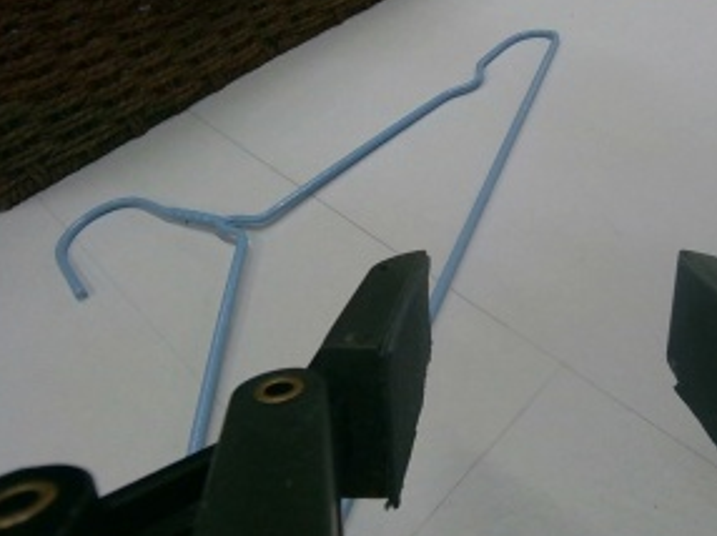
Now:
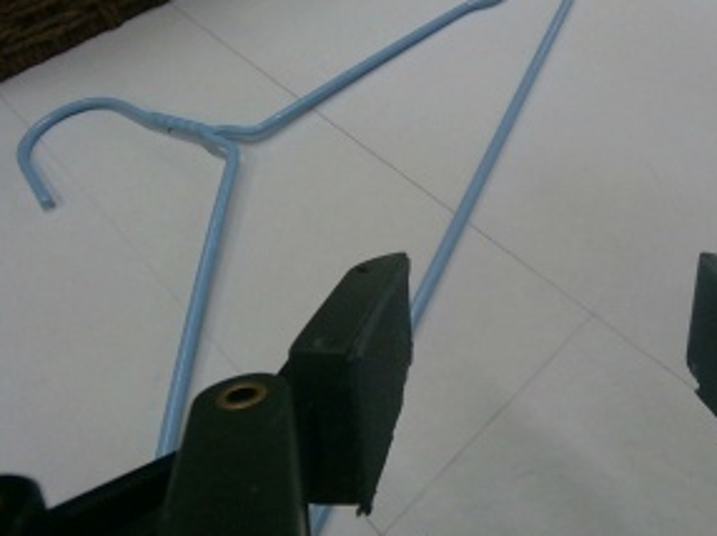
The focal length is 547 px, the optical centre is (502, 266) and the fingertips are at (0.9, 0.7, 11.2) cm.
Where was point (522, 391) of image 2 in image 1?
[500, 439]
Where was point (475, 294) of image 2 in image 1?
[456, 352]
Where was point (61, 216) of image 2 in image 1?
[92, 305]
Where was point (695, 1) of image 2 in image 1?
[651, 75]
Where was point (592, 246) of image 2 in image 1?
[563, 302]
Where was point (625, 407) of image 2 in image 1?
[595, 448]
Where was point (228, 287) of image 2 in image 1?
[238, 360]
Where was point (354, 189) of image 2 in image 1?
[349, 264]
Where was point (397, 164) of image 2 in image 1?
[386, 239]
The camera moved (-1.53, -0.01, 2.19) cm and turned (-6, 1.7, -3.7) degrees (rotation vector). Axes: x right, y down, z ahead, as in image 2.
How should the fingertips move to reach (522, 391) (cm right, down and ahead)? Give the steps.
In image 1: (500, 439)
Lens distortion: small
Without the rotation = (500, 439) rotated by (6, -1.7, 3.7) degrees = (475, 377)
Parallax in x = 475 − 522 = -47 px
Pixels from centre = 475 − 502 = -27 px
Depth = (focal length × move right − pixels from centre × move ahead) / parallax = (547 × (-1.53) − (-27) × 2.19) / (-47) = (-836.91 − (-59.13)) / (-47) = -777.78 / (-47) = 16.5 cm
Right of the camera = (x − centre x) × depth / focal length = (522 − 502) × 16.5 / 547 = 0.6 cm
Down from the camera = (y − centre y) × depth / focal length = (391 − 266) × 16.5 / 547 = 3.8 cm
Offset = (right, down, depth) − fingertips = (0.6, 3.8, 16.5) − (0.9, 0.7, 11.2) = (-0.3, 3.1, 5.3) cm
Between the fingers? no
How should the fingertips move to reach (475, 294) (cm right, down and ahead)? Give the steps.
In image 1: (456, 352)
Lens distortion: small
Without the rotation = (456, 352) rotated by (6, -1.7, 3.7) degrees = (437, 291)
Parallax in x = 437 − 475 = -38 px
Pixels from centre = 437 − 502 = -65 px
Depth = (focal length × move right − pixels from centre × move ahead) / parallax = (547 × (-1.53) − (-65) × 2.19) / (-38) = (-836.91 − (-142.35)) / (-38) = -694.56 / (-38) = 18.3 cm
Right of the camera = (x − centre x) × depth / focal length = (475 − 502) × 18.3 / 547 = -0.9 cm
Down from the camera = (y − centre y) × depth / focal length = (294 − 266) × 18.3 / 547 = 0.9 cm
Offset = (right, down, depth) − fingertips = (-0.9, 0.9, 18.3) − (0.9, 0.7, 11.2) = (-1.8, 0.2, 7.1) cm
Between the fingers? no
